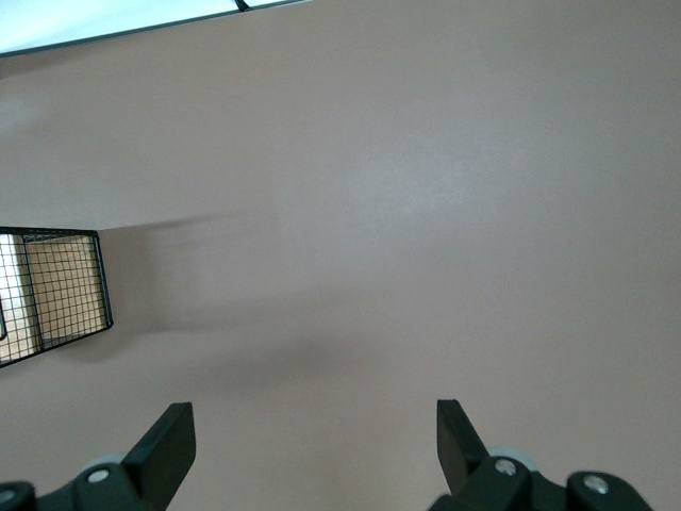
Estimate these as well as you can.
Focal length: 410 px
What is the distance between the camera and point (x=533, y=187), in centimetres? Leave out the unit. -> 61.7
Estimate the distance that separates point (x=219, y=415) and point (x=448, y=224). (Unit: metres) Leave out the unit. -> 0.473
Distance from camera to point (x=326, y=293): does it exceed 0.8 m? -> Nope.
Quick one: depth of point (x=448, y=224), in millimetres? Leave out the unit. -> 626
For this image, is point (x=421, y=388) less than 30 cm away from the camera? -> Nope.
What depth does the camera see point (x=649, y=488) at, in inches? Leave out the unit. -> 24.9
